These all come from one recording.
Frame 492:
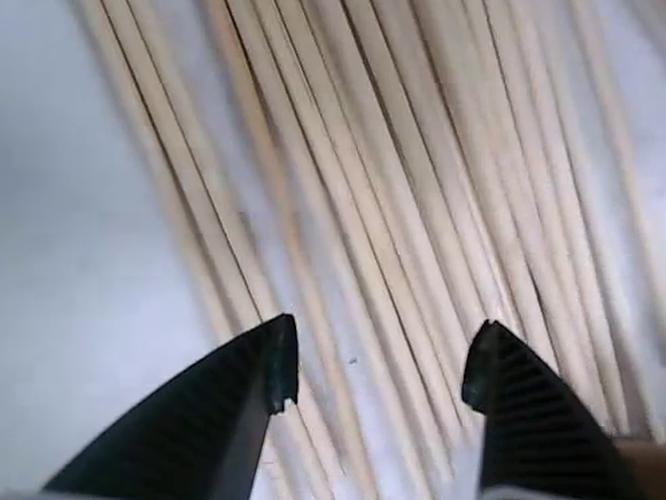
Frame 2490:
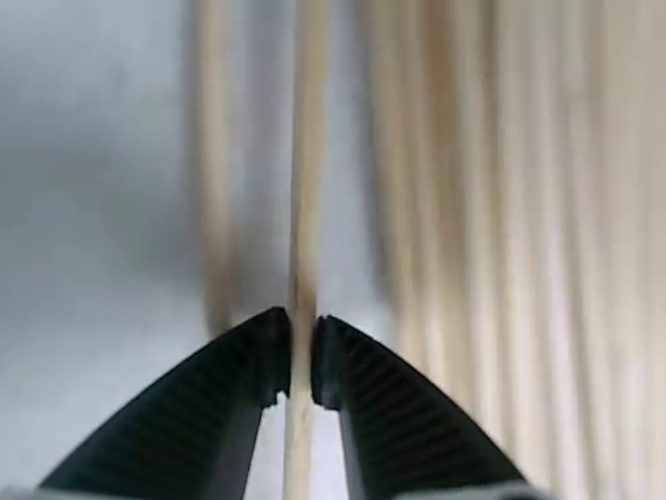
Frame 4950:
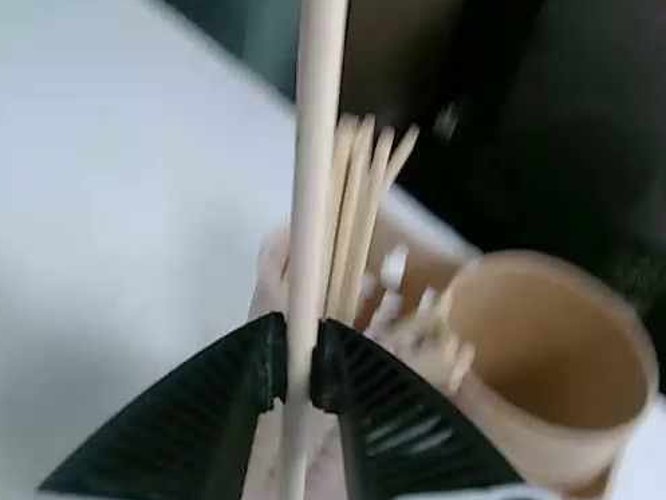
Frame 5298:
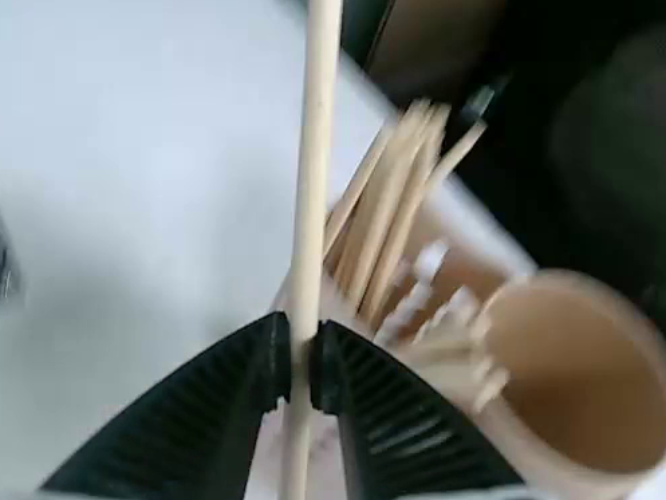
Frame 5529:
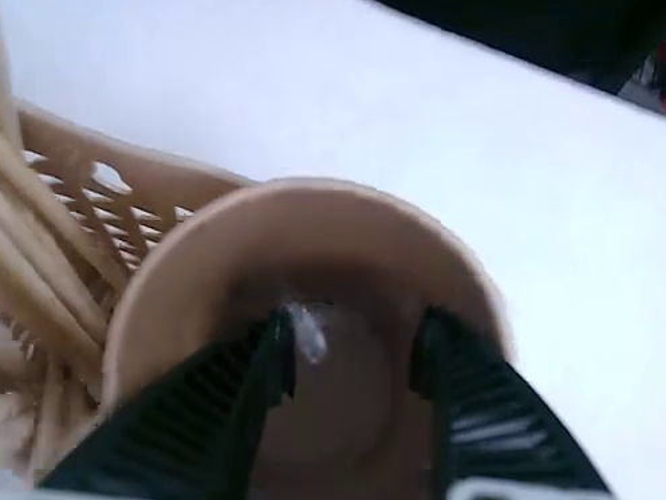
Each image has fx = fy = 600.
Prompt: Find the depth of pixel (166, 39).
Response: Approx. 338 mm

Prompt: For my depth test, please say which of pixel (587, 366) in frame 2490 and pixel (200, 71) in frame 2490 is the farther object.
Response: Pixel (587, 366) in frame 2490

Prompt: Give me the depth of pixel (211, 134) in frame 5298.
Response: Approx. 431 mm

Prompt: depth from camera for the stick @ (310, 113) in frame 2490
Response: Approx. 123 mm

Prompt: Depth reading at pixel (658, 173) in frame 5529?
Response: Approx. 336 mm

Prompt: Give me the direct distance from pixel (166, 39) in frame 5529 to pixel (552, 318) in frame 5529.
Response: Approx. 257 mm

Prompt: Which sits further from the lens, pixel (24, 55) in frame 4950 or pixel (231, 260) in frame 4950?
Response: Pixel (24, 55) in frame 4950

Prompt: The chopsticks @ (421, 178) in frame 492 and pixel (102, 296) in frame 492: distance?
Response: Approx. 95 mm

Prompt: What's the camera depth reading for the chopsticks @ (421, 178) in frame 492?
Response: Approx. 170 mm

